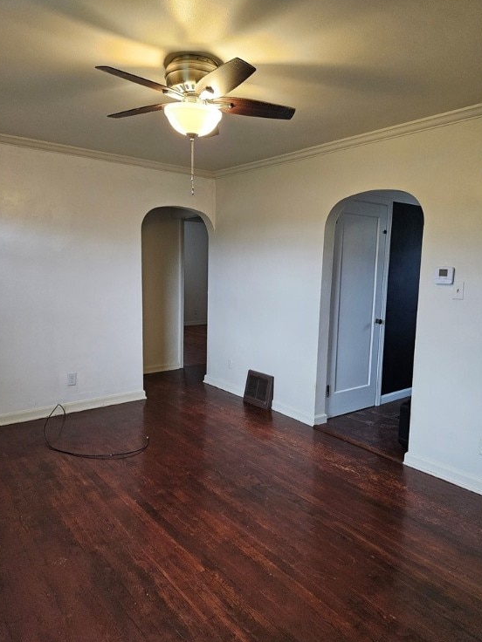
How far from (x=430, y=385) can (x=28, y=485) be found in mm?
2971

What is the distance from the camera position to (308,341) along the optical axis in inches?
168

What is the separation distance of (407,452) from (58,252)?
364cm

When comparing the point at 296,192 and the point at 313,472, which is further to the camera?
the point at 296,192

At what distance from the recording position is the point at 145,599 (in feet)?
6.62

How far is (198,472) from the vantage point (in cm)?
324

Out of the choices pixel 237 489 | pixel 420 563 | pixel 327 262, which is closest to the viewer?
pixel 420 563

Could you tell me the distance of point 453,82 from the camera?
2457 millimetres

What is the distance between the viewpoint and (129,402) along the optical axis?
15.8 feet

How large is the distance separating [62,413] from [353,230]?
3.47 m

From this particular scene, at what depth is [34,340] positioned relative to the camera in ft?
13.7

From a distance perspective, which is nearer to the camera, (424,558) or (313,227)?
(424,558)

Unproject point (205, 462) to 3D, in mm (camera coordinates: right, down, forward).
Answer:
(-276, 1109, 3397)

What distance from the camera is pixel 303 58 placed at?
7.18 ft

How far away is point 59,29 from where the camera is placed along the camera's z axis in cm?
197

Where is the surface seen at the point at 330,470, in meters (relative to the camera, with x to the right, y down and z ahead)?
(0.69, 1.15, 3.35)

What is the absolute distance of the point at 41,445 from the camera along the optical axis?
3.64m

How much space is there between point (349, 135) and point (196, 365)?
161 inches

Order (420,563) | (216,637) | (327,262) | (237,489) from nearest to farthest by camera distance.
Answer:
1. (216,637)
2. (420,563)
3. (237,489)
4. (327,262)

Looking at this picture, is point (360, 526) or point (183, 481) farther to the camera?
point (183, 481)

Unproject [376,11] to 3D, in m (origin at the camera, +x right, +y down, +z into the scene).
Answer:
(0.55, -1.26, 1.78)

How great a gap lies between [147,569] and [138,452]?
141 cm

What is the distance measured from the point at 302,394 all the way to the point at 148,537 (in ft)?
7.49
